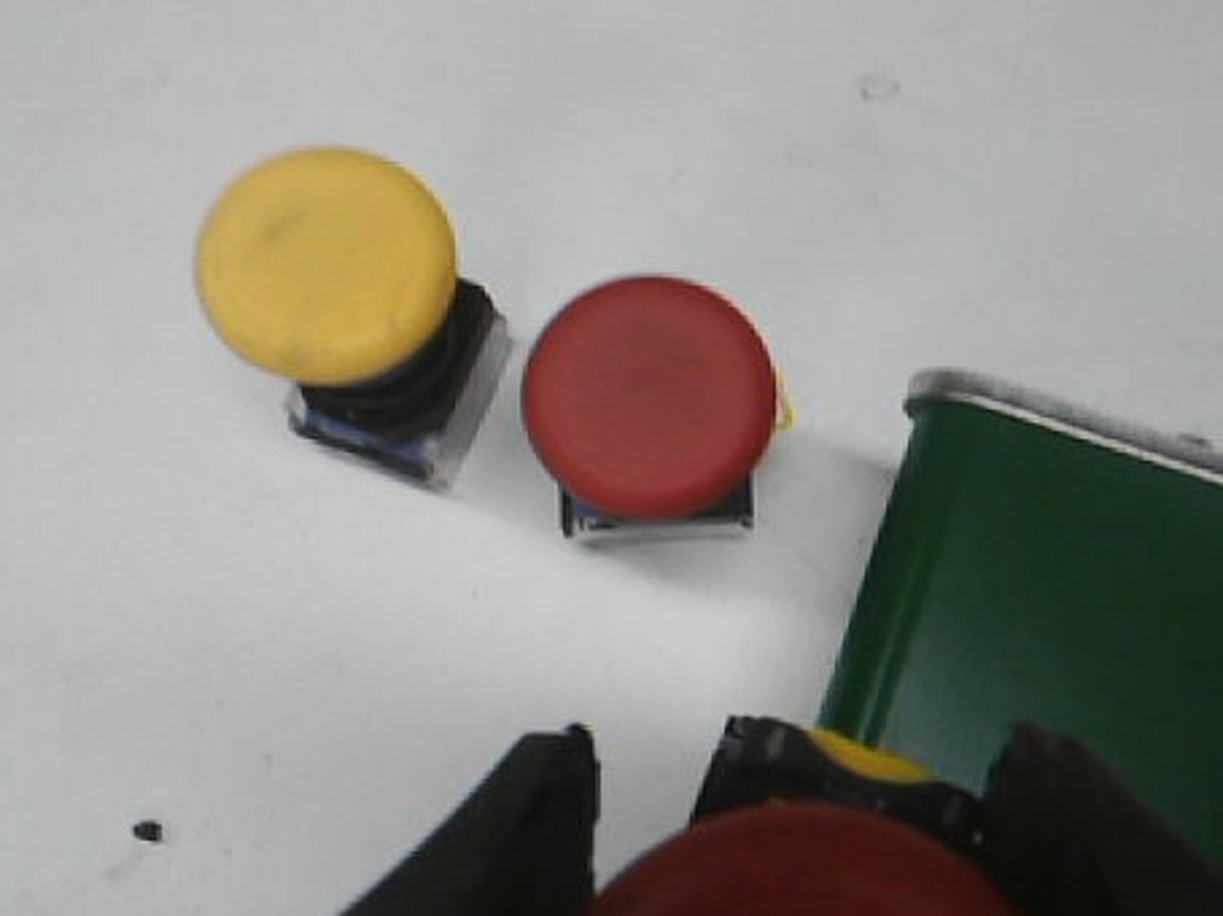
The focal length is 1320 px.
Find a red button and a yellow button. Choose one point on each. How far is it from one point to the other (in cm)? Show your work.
Red button: at (650, 394), depth ≈ 19.9 cm
Yellow button: at (327, 246), depth ≈ 20.2 cm
Difference in the image plane ≈ 5.4 cm
Depth difference = 20.2 − 19.9 = 0.3 cm
Total distance = √(difference in the image plane² + depth difference²) = √(5.4² + 0.3²) = 5.4 cm
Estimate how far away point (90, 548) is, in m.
0.263
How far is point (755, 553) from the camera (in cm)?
27.3
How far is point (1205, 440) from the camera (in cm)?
28.5
